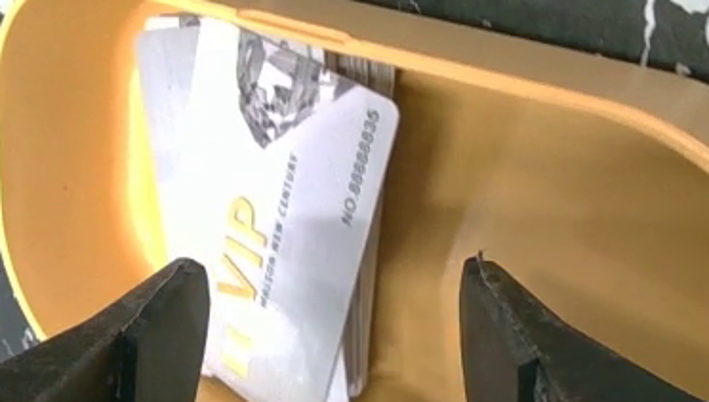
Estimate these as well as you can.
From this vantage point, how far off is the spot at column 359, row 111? 16.1 cm
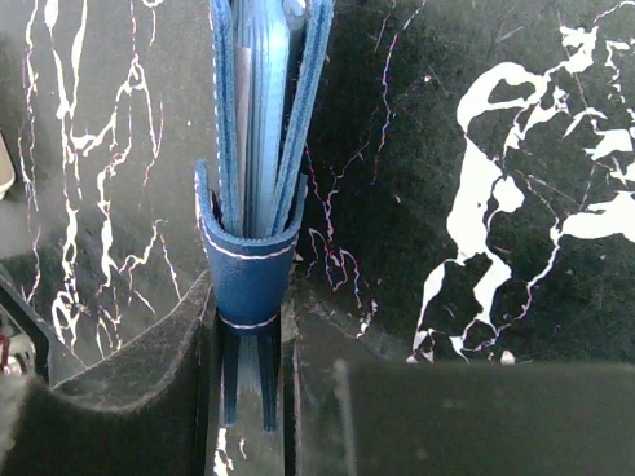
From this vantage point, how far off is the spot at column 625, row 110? 12.0 cm
